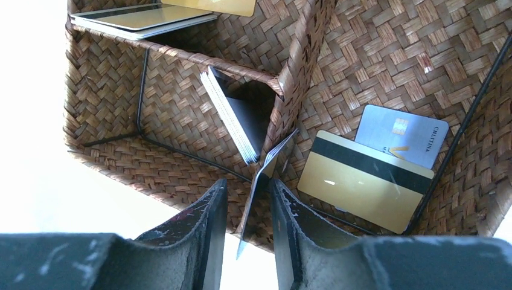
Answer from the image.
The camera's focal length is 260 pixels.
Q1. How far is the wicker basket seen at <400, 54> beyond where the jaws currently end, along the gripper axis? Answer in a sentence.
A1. Along the tool axis, the wicker basket seen at <400, 54> sits beyond the tool tip by 3.2 in.

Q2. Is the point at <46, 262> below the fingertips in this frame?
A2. Yes.

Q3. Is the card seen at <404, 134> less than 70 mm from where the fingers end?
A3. No.

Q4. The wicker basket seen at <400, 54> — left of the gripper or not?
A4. No.

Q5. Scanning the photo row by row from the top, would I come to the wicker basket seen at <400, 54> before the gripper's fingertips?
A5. Yes.

